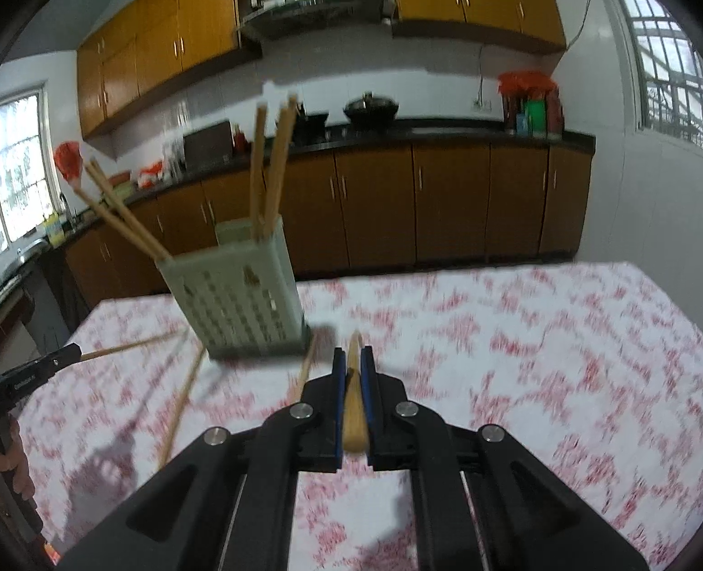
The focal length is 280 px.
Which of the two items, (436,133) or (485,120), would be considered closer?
(436,133)

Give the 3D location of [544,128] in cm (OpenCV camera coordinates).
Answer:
(125.7, -103.1, 127.6)

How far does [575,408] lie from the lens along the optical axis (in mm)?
182

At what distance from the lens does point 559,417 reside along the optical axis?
18.1cm

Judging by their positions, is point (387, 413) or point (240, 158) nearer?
point (387, 413)

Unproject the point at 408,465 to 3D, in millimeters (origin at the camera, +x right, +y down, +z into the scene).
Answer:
(16, 50, 64)

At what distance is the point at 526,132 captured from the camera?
1.283m

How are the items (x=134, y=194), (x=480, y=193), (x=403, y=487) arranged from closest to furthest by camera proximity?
(x=403, y=487), (x=480, y=193), (x=134, y=194)

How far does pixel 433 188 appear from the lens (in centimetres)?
129.1

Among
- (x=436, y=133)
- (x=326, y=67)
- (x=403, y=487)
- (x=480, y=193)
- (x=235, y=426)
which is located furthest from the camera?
(x=326, y=67)

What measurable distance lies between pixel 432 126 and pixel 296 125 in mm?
894

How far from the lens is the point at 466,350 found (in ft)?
0.914

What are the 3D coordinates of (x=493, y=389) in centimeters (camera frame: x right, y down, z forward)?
(13.5, 9.9, 22.9)

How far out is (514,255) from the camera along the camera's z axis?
1.453 meters

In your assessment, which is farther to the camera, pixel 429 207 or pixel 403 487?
pixel 429 207

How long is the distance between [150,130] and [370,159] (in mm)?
1905

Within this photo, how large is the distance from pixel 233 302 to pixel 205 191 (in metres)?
1.383

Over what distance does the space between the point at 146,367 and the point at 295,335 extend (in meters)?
0.233

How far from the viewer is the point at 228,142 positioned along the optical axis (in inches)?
64.32

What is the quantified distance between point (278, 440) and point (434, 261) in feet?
5.047

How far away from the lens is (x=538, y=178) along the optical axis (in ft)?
3.888

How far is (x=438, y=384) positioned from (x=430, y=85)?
188.4cm

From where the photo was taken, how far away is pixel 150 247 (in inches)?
8.28
